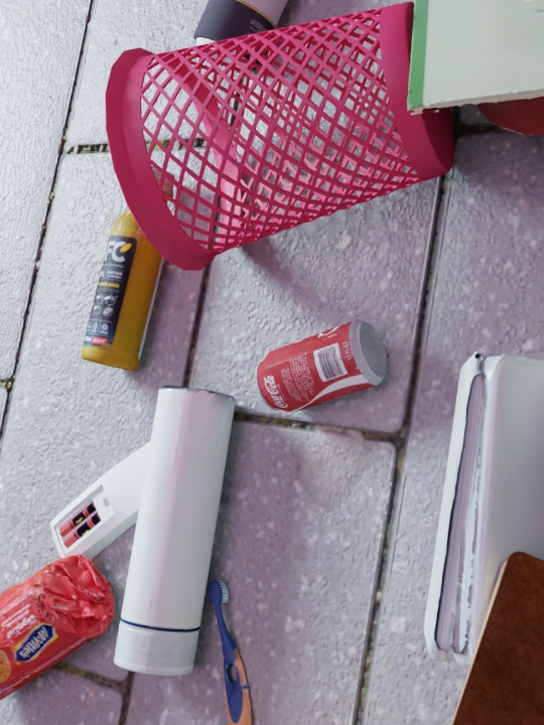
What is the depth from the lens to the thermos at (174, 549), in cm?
76.4
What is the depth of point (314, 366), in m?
0.70
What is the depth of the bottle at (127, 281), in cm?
85.2
